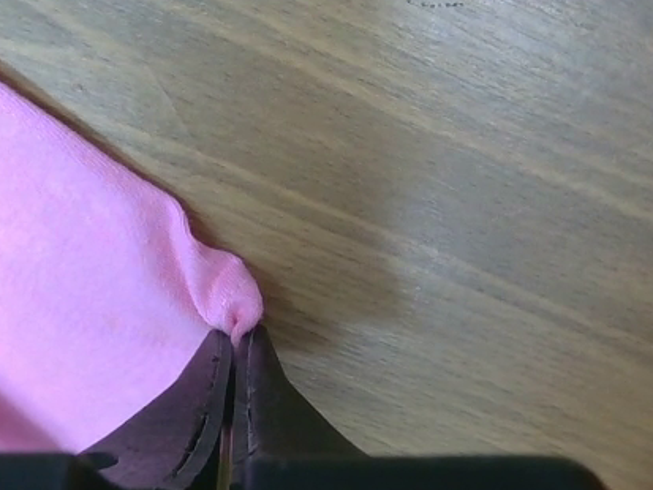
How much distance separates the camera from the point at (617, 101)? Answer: 12.7 cm
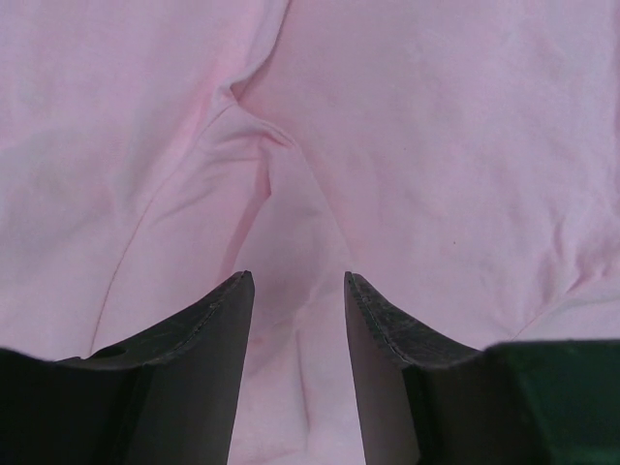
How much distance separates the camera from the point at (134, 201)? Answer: 18.3 cm
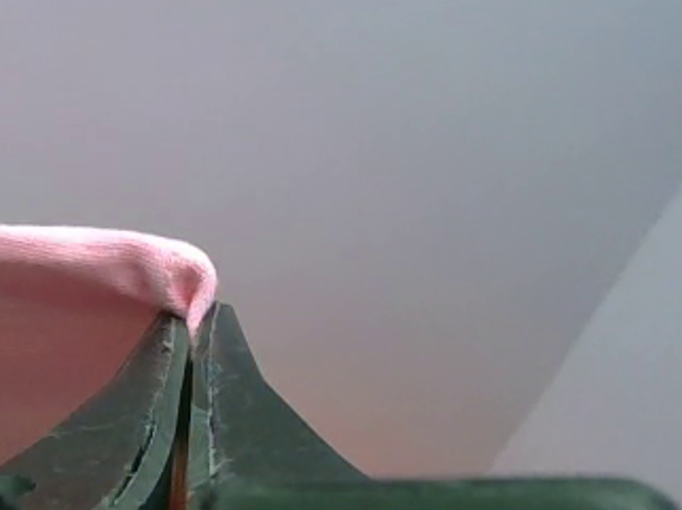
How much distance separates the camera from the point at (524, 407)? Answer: 77.8 cm
